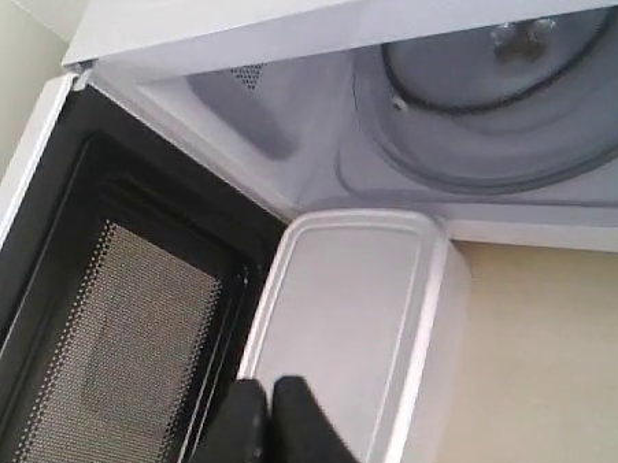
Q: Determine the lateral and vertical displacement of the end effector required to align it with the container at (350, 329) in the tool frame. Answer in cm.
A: Right 5.5 cm, then down 13.3 cm
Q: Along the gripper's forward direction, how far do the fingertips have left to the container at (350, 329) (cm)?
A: 29.2 cm
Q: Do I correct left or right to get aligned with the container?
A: Right
